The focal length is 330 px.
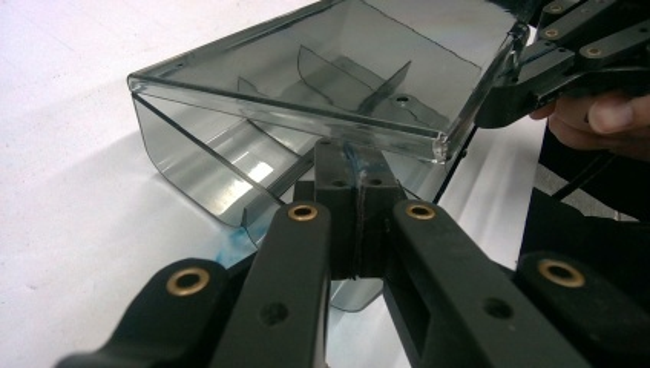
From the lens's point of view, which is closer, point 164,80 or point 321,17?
point 164,80

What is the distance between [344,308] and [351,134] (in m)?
0.080

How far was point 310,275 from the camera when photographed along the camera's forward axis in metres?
0.060

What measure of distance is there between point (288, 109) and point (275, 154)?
0.268 ft

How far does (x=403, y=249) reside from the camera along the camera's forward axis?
72mm

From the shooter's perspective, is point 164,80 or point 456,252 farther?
point 164,80

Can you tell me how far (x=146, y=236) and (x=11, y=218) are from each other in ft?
0.166

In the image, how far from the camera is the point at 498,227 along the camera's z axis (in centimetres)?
20.2

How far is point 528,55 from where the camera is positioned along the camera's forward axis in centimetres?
14.0

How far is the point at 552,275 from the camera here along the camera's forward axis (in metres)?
0.061

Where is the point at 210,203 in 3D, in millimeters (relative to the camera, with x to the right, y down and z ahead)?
(-53, 9, 154)

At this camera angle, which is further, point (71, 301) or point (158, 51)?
point (158, 51)

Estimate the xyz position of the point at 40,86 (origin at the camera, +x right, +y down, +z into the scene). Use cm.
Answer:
(-15.2, -5.2, 17.6)

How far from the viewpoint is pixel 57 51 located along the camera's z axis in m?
0.196

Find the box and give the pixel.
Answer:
(307, 100)

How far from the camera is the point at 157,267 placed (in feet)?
0.446

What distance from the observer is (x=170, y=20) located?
0.244 metres

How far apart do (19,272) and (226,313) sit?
0.113m
